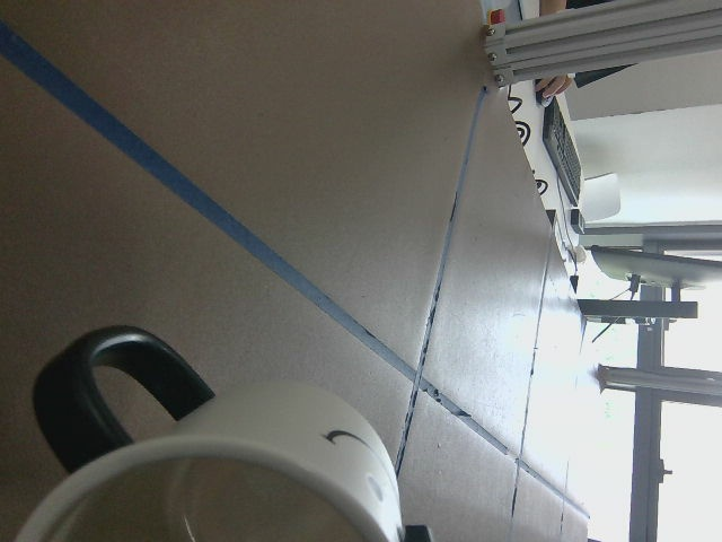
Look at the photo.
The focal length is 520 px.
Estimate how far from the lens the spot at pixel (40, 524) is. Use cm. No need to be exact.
roughly 10 centimeters
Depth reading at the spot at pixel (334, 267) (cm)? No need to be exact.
roughly 35 centimeters
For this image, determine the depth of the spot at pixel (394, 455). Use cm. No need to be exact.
roughly 43 centimeters
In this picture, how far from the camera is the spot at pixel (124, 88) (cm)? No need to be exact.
roughly 22 centimeters
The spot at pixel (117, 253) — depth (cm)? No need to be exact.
roughly 22 centimeters
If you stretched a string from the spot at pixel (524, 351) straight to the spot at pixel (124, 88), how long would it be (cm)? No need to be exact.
roughly 66 centimeters
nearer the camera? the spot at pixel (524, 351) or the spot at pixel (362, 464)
the spot at pixel (362, 464)
